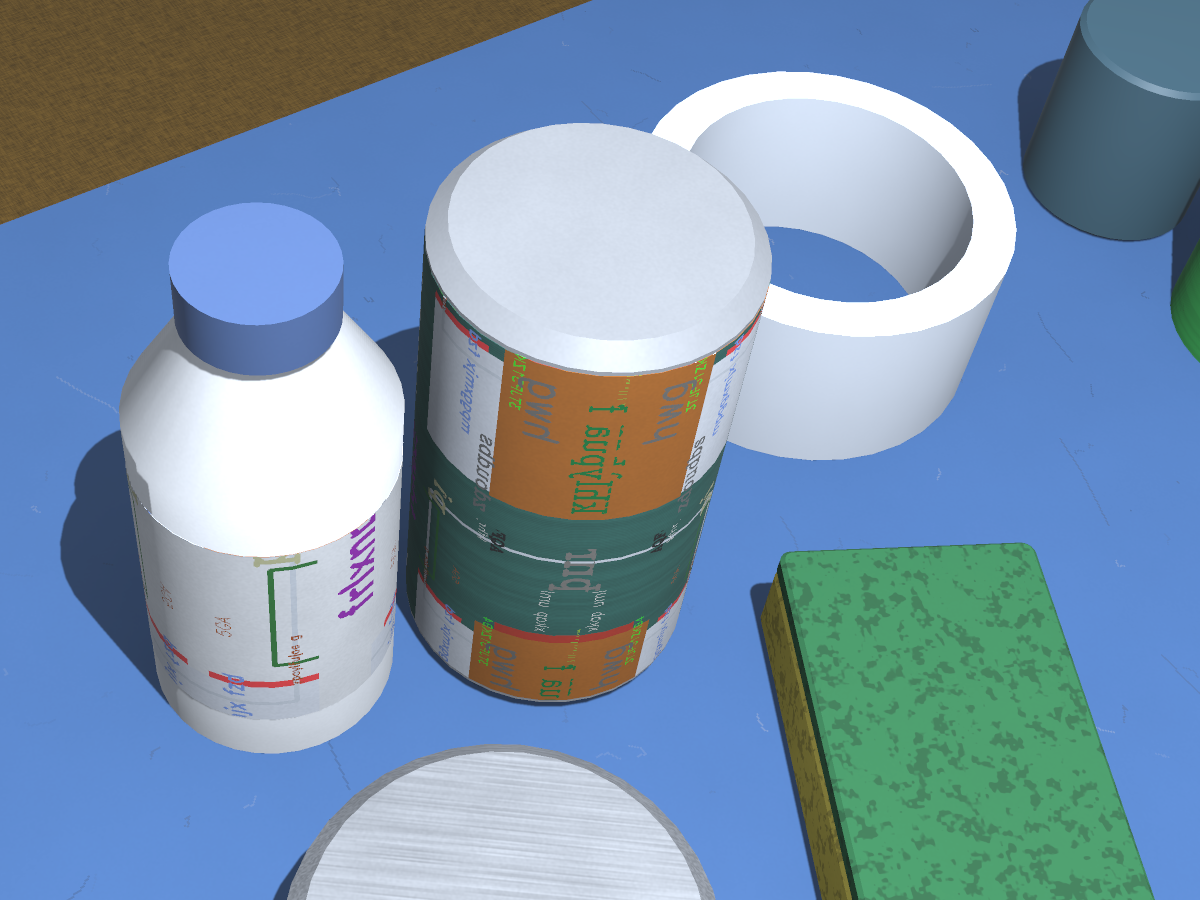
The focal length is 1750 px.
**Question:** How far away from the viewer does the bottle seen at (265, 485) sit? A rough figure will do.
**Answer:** Roughly 0.32 metres.

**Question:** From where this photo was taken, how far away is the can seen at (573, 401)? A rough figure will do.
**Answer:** Roughly 0.32 metres.

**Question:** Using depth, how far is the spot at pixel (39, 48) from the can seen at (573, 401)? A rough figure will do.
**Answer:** Roughly 1.59 metres.

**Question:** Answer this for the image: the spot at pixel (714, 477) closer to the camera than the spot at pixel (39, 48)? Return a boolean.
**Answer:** True

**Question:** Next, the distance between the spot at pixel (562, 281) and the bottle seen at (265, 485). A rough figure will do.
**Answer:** Roughly 0.07 metres.

